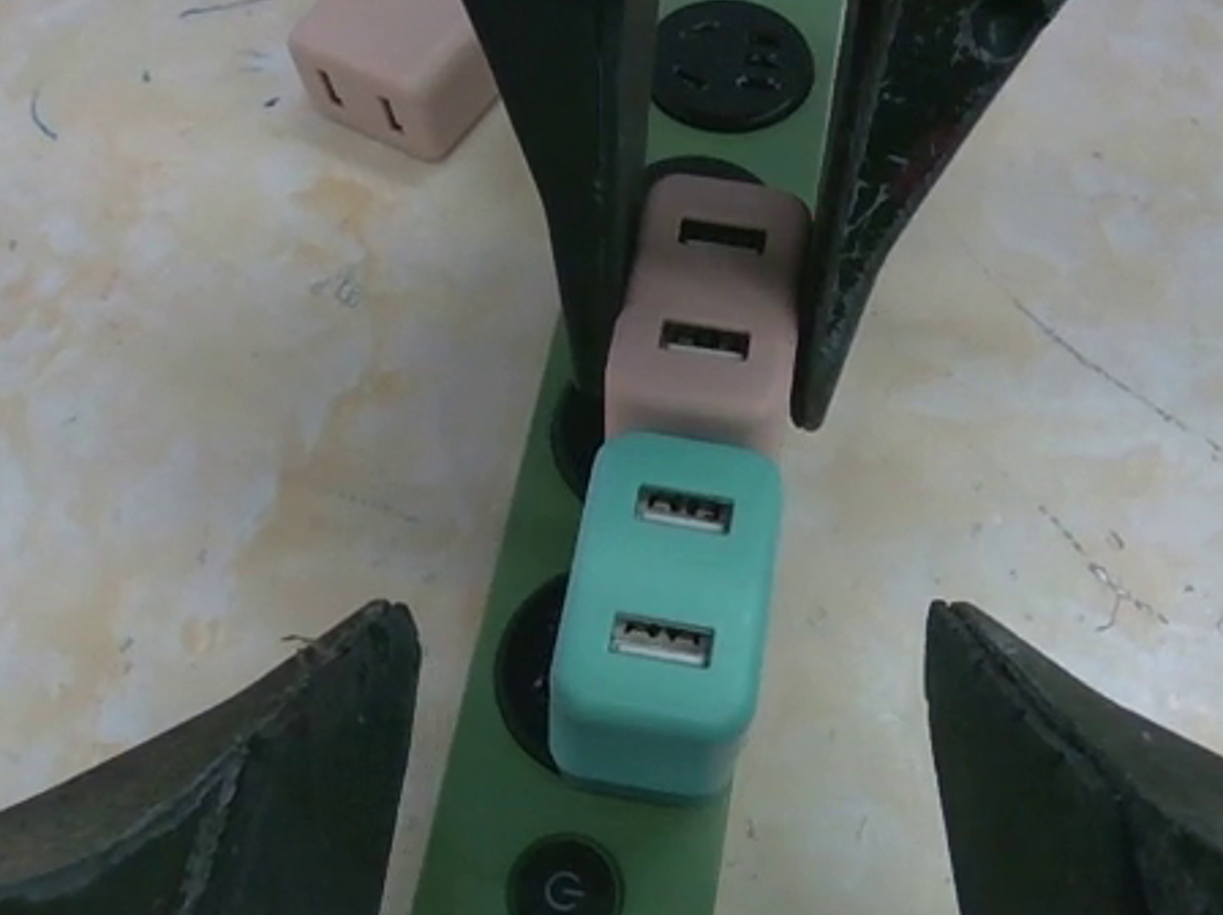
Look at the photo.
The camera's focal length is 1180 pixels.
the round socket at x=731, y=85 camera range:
25 centimetres.
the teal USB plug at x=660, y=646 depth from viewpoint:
15 centimetres.
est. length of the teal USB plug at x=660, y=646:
5 centimetres.
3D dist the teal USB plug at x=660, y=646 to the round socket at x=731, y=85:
14 centimetres.
